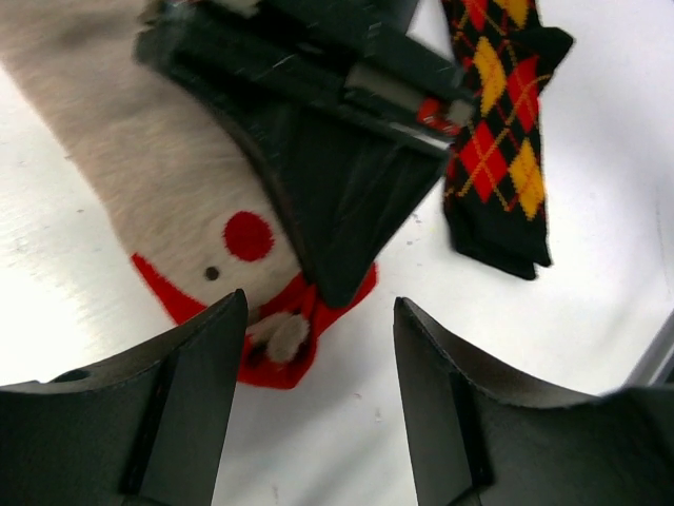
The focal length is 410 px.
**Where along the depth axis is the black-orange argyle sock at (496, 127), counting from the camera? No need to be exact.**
0.27m

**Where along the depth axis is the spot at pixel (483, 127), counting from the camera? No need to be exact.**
0.26m

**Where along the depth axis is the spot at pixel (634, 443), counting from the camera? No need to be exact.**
0.03m

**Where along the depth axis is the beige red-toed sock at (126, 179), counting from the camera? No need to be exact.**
0.17m

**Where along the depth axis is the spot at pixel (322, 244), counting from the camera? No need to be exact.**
0.15m

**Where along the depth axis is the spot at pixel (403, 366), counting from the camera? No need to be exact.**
0.13m

